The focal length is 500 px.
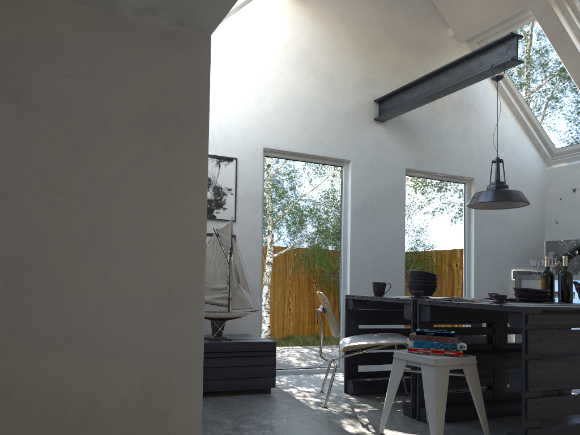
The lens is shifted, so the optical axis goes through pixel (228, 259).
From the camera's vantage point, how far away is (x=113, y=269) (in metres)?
2.30

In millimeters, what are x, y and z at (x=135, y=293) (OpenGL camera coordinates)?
(-444, -160, -2340)

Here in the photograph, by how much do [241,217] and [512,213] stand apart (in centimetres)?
350

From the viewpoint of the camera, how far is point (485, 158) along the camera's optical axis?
5.70 m

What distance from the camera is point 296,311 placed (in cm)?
481

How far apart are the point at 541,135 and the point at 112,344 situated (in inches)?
234

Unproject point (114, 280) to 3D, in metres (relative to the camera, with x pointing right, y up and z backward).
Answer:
(-0.53, -0.09, -2.31)

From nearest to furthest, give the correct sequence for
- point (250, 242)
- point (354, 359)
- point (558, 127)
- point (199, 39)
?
1. point (199, 39)
2. point (354, 359)
3. point (250, 242)
4. point (558, 127)

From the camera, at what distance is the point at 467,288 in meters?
5.61

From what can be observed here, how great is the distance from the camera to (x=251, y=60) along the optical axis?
15.1ft

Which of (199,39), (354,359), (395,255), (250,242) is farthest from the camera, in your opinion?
(395,255)

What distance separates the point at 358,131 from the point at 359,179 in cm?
50

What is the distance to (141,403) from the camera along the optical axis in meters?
2.34

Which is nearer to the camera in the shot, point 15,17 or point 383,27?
point 15,17

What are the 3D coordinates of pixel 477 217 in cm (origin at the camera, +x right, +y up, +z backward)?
(282, 48, -562)

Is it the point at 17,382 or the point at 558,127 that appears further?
the point at 558,127

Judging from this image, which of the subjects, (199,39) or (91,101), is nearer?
(91,101)

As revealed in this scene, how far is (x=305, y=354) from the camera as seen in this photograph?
4.83 metres

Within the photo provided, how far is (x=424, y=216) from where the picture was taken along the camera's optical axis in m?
5.43

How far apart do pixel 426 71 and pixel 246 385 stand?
398 cm

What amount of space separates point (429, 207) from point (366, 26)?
2015 millimetres

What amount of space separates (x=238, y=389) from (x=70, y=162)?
2.41m

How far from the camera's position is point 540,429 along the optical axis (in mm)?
2571
